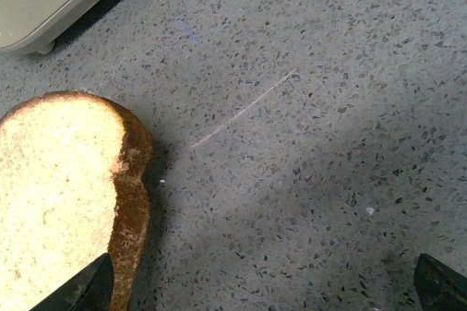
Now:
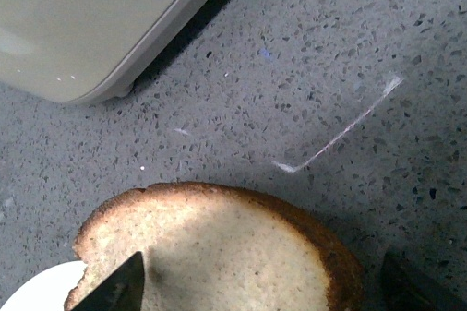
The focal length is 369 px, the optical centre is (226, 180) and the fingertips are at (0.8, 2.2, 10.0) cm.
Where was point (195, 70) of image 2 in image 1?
[97, 40]
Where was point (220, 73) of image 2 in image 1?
[113, 43]
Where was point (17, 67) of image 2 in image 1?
out of view
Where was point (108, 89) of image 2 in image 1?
[32, 43]
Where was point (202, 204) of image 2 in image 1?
[72, 102]
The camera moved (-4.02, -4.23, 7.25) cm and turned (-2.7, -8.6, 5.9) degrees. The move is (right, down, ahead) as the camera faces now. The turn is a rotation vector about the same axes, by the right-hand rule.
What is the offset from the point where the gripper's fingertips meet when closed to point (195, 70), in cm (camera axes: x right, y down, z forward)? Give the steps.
Same point in image 1: (97, 40)
Lens distortion: small
Without the rotation = (97, 40) rotated by (2.7, 8.6, -5.9) degrees = (141, 37)
Parallax in x = 141 − 195 = -54 px
Pixels from centre = 141 − 226 = -85 px
Depth = (focal length × move right − pixels from centre × move ahead) ÷ parallax = (369 × (-4.02) − (-85) × 7.25) ÷ (-54) = (-1483.38 − (-616.25)) ÷ (-54) = -867.13 ÷ (-54) = 16.1 cm
Right of the camera = (x − centre x) × depth ÷ focal length = (195 − 226) × 16.1 ÷ 369 = -1.4 cm
Down from the camera = (y − centre y) × depth ÷ focal length = (70 − 180) × 16.1 ÷ 369 = -4.8 cm
Offset = (right, down, depth) − fingertips = (-1.4, -4.8, 16.1) − (0.8, 2.2, 10.0) = (-2.2, -7.0, 6.1) cm
Between the fingers? no
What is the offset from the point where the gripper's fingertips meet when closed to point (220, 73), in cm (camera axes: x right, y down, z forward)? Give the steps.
Same point in image 1: (113, 43)
Lens distortion: small
Without the rotation = (113, 43) rotated by (2.7, 8.6, -5.9) degrees = (156, 38)
Parallax in x = 156 − 220 = -64 px
Pixels from centre = 156 − 226 = -70 px
Depth = (focal length × move right − pixels from centre × move ahead) ÷ parallax = (369 × (-4.02) − (-70) × 7.25) ÷ (-64) = (-1483.38 − (-507.5)) ÷ (-64) = -975.88 ÷ (-64) = 15.2 cm
Right of the camera = (x − centre x) × depth ÷ focal length = (220 − 226) × 15.2 ÷ 369 = -0.2 cm
Down from the camera = (y − centre y) × depth ÷ focal length = (73 − 180) × 15.2 ÷ 369 = -4.4 cm
Offset = (right, down, depth) − fingertips = (-0.2, -4.4, 15.2) − (0.8, 2.2, 10.0) = (-1.0, -6.6, 5.2) cm
Between the fingers? no
